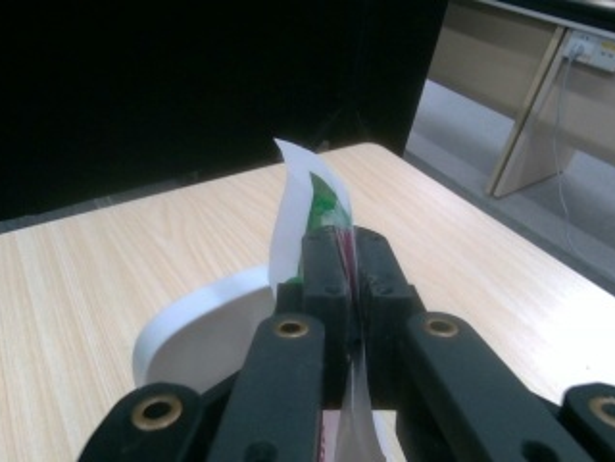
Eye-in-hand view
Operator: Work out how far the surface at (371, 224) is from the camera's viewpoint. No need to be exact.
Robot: 49 centimeters
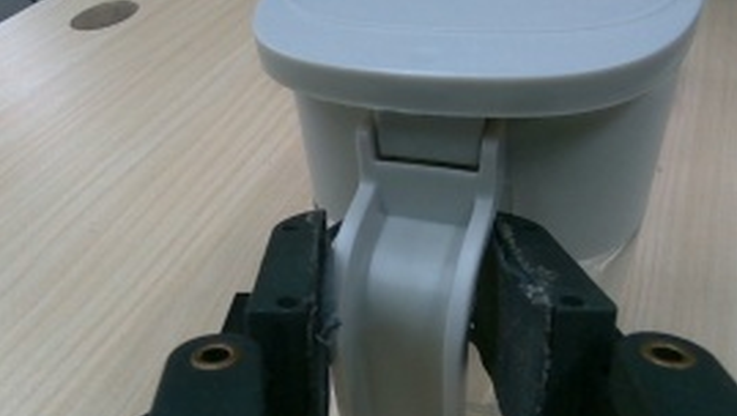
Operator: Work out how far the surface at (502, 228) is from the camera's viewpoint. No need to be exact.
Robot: 9 centimeters
